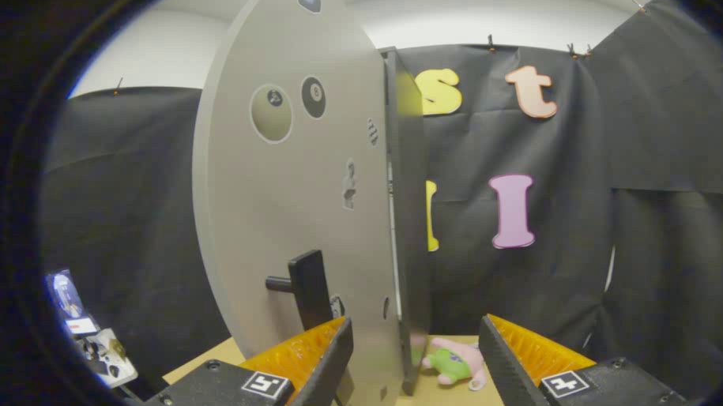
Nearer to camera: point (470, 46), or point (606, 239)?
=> point (606, 239)
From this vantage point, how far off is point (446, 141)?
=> 913 millimetres
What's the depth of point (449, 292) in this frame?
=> 920 millimetres
